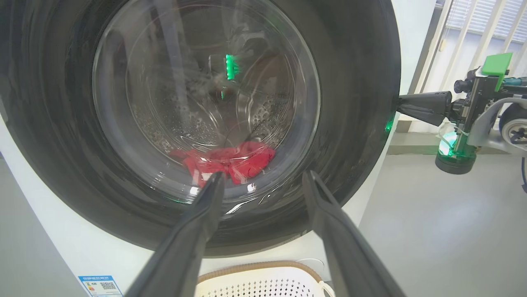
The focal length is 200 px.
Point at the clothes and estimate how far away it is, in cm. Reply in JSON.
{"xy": [230, 159], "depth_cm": 39.5}
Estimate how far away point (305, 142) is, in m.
0.333
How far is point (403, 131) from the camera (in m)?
1.586
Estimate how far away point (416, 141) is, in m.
1.447
